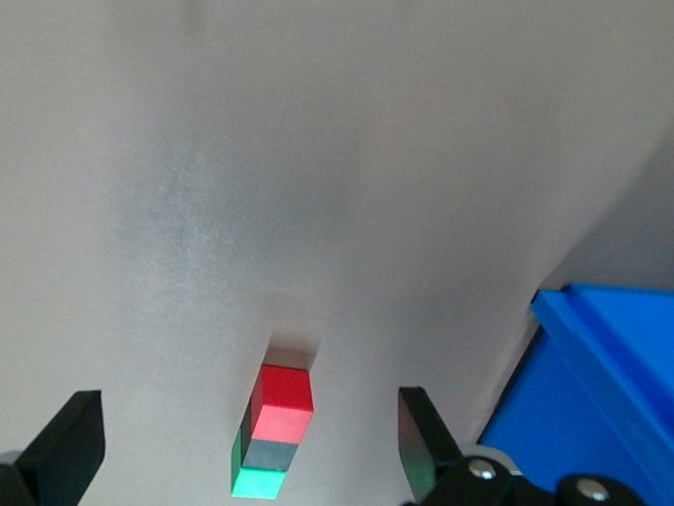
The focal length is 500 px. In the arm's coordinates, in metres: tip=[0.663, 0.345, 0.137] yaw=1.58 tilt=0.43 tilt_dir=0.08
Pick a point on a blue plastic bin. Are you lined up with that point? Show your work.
Blue plastic bin: at (598, 400)
Spot straight below the gripper: (253, 193)
Gap right in the image ≈ 0.192 m
Gap up in the image ≈ -0.101 m
Image right, in the arm's axes = (cos(yaw), sin(yaw)) = (cos(1.58), sin(1.58)) = (-0.009, 1.000)
Image up, in the arm's axes = (-sin(yaw), cos(yaw)) = (-1.000, -0.009)
Move = gap right × image right + gap up × image up = 0.192 × (-0.009, 1.000) + (-0.101) × (-1.000, -0.009) = (0.099, 0.193) m
Goal = tip + move = (0.663, 0.345) + (0.099, 0.193) = (0.762, 0.538) m
Length of the move = √(0.099² + 0.193²) = 0.217 m
Lined up (within 0.02 m)? 0.217 ≥ 0.02, so no
